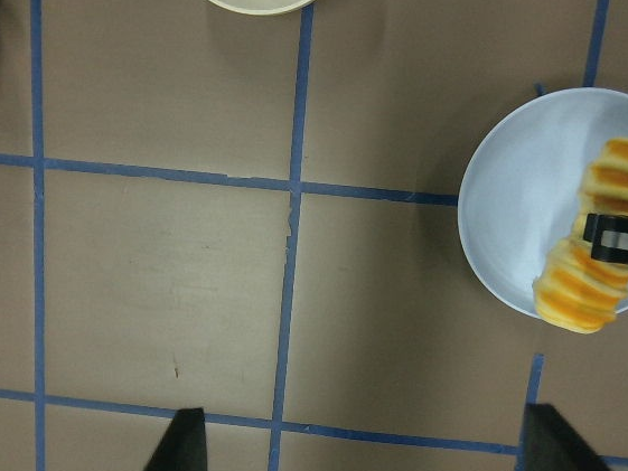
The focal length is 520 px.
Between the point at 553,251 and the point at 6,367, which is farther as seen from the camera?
the point at 6,367

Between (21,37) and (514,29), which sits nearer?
(514,29)

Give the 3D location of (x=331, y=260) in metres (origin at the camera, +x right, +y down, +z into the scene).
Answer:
(0.016, 0.023, 0.478)

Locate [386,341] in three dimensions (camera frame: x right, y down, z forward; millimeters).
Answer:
(69, 100, 490)

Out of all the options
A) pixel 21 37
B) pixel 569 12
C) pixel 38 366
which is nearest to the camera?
pixel 569 12

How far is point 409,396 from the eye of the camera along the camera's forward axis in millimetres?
498

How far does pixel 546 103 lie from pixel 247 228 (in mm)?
278

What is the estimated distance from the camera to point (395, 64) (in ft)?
1.453

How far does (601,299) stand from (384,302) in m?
0.191

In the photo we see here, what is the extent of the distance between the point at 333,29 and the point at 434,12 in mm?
86

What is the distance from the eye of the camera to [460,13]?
17.01 inches

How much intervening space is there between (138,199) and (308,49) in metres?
0.205

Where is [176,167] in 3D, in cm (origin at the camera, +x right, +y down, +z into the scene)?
(-12.5, -6.2, 47.2)

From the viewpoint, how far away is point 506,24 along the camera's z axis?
1.416 ft

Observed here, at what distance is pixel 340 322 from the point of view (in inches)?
19.24

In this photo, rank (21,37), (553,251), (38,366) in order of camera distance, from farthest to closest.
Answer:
(38,366) → (21,37) → (553,251)

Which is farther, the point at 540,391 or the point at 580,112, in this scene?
the point at 540,391

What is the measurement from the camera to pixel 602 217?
32.3 centimetres

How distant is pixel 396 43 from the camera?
439mm

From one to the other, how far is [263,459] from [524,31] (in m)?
0.464

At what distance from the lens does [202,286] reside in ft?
1.611

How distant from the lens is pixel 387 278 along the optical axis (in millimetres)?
478

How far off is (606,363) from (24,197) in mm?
563
